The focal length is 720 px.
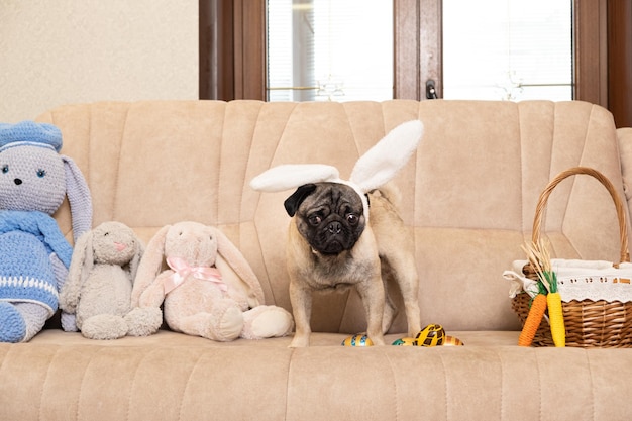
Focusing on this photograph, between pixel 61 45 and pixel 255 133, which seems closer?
pixel 255 133

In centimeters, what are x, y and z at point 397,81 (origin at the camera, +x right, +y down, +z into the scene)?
(36, -57, 317)

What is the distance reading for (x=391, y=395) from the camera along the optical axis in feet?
3.58

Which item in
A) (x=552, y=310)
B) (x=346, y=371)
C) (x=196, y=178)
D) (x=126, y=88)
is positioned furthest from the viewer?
(x=126, y=88)

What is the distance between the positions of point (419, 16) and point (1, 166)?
201 centimetres

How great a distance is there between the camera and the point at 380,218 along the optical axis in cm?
168

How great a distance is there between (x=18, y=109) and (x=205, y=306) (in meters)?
1.59

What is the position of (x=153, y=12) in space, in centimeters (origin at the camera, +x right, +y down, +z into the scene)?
(-65, -79, 287)

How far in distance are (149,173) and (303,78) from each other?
1.41 m

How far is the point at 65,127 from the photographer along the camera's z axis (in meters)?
2.07

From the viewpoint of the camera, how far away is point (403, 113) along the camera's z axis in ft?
6.73

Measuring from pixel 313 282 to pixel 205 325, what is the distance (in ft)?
0.92

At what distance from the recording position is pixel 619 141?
2152mm

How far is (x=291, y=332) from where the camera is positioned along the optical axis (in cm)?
177

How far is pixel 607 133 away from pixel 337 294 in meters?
0.91

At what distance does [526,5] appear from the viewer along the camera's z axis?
10.5 feet

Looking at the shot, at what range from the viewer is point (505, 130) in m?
2.03

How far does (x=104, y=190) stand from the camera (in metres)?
2.00

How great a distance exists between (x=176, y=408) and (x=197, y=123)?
112cm

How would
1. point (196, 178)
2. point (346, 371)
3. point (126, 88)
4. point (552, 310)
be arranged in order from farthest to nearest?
point (126, 88), point (196, 178), point (552, 310), point (346, 371)

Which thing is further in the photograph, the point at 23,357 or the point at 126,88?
the point at 126,88

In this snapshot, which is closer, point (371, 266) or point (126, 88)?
point (371, 266)

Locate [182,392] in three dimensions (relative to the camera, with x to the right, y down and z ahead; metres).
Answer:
(-0.21, 0.28, 1.11)
